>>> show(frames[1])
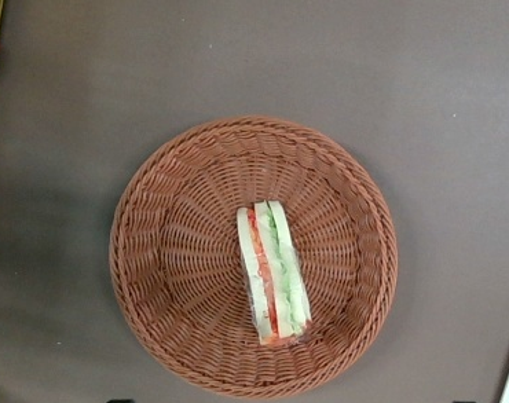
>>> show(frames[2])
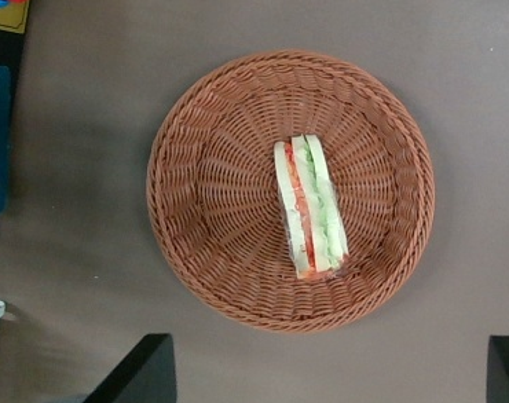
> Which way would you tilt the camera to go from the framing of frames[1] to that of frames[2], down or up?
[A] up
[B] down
[B] down
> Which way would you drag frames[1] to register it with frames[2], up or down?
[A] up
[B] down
[A] up
